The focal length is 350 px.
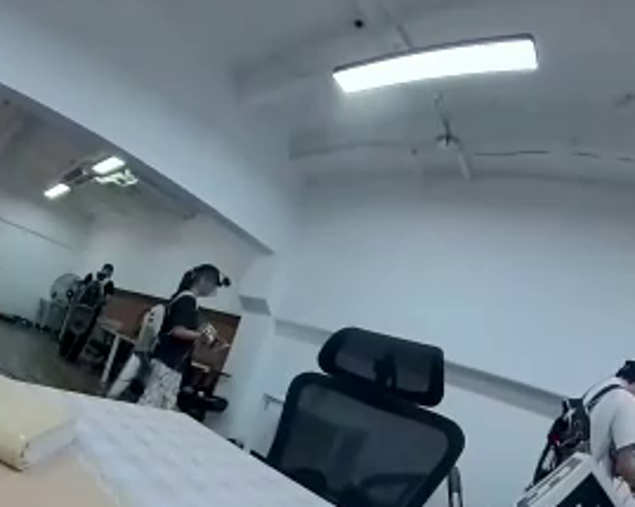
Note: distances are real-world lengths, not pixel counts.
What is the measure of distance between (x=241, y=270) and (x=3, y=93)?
340.4 centimetres

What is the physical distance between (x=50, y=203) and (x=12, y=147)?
3.649ft

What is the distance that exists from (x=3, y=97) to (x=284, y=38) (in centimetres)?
250.4

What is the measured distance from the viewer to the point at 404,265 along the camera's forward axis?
13.023ft

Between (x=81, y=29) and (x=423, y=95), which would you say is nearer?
(x=81, y=29)

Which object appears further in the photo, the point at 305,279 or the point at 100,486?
the point at 305,279

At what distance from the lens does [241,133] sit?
401.5 centimetres

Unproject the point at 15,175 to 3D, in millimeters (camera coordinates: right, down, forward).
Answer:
(-4379, -1540, 4270)

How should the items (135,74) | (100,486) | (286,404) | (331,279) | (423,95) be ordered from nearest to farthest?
1. (100,486)
2. (286,404)
3. (135,74)
4. (423,95)
5. (331,279)

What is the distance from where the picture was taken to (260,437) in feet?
11.717

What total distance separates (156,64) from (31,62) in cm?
118.2

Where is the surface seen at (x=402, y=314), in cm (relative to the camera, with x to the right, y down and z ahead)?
(83.9, 56.8, 372.2)

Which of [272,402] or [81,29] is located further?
[272,402]

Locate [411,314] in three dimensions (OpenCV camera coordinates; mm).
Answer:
(920, 557, 3682)

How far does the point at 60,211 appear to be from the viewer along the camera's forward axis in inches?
193.25

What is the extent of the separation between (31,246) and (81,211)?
1066mm

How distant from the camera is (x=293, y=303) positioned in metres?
4.277

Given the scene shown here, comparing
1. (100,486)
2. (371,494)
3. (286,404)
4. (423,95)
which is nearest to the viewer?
(100,486)

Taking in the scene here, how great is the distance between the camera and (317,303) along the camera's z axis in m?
4.158

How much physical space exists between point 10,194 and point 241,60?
12.868ft

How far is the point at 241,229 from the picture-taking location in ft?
13.274

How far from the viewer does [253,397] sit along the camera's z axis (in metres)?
3.892

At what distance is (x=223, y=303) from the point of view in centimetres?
467.6
